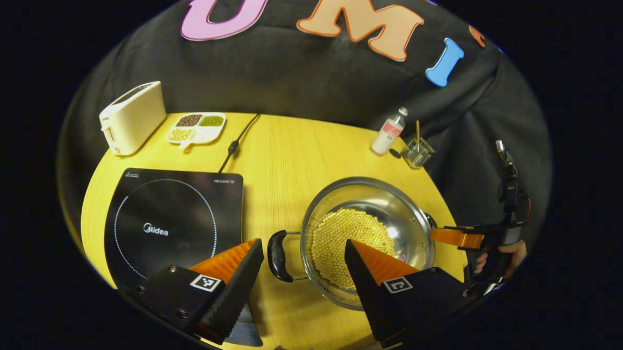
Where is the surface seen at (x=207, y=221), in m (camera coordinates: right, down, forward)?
(-0.146, 0.075, 0.193)

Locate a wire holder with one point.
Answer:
[418,152]

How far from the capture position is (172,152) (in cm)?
29.4

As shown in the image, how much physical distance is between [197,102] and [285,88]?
0.28 metres

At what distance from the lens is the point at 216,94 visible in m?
0.38

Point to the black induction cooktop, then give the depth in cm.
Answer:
[172, 222], 16.9 cm

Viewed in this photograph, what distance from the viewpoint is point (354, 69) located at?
0.38 meters

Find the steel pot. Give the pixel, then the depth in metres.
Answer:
(367,238), 0.280 metres

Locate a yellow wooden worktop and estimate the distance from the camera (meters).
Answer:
(294,160), 0.387 meters

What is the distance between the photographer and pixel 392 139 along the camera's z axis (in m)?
0.45

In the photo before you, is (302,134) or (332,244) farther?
(302,134)

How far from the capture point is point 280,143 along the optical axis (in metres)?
0.42

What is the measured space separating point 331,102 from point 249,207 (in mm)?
430

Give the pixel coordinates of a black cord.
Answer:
[236,143]

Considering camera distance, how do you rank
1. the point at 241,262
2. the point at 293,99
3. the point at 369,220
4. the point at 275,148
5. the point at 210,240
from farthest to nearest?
the point at 293,99 > the point at 275,148 > the point at 369,220 > the point at 210,240 > the point at 241,262

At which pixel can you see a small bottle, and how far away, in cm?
(388, 134), 43.9 cm

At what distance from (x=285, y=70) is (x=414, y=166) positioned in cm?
54.1

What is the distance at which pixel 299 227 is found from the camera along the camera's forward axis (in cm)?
27.6

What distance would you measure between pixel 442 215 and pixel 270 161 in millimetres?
542

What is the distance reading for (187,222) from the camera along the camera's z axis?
0.18 m

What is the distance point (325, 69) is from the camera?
377 mm

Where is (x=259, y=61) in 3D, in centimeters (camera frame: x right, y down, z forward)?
(-13.2, -34.1, 32.4)
